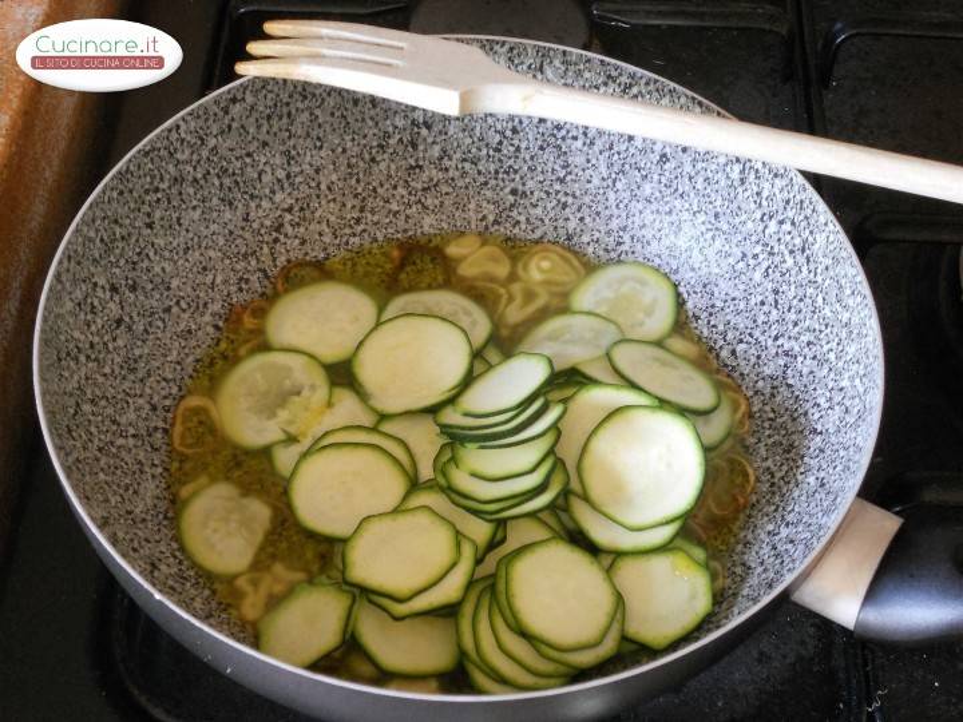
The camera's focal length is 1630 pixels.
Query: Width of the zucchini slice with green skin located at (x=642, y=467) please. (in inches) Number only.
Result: 1.5
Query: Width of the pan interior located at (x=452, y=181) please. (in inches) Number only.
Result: 10.9
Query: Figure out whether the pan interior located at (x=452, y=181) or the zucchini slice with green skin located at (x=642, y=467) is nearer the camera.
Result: zucchini slice with green skin
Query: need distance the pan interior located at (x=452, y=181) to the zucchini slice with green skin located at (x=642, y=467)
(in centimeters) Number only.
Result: 14.5
